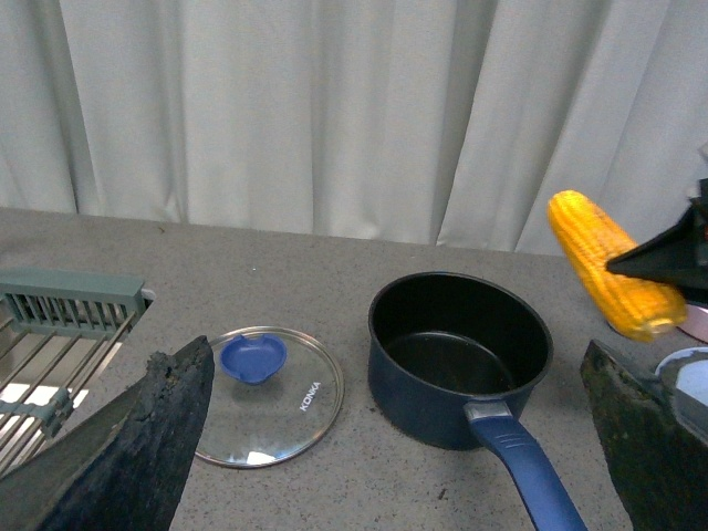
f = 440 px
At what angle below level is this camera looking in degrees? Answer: 33
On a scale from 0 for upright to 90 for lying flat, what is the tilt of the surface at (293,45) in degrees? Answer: 0
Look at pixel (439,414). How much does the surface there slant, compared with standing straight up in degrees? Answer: 8
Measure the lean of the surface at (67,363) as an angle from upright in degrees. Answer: 83
